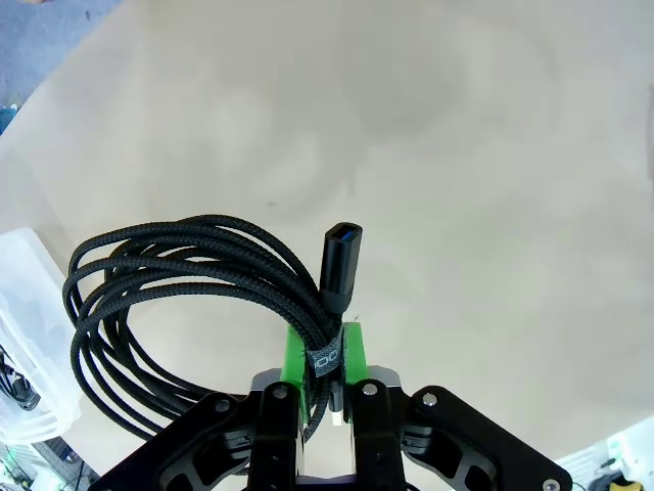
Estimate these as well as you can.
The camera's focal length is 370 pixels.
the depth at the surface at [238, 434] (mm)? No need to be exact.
About 93mm.
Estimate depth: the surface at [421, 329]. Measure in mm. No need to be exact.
About 285mm.
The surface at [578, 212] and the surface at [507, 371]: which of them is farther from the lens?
The surface at [507, 371].
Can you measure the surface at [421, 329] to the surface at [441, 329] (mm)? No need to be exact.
About 17mm.
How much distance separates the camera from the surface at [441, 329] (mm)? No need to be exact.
About 283mm.
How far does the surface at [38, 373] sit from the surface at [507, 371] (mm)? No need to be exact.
About 413mm.
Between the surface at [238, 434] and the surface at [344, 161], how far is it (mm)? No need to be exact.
About 189mm.
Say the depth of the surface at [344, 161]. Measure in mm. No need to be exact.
About 241mm.
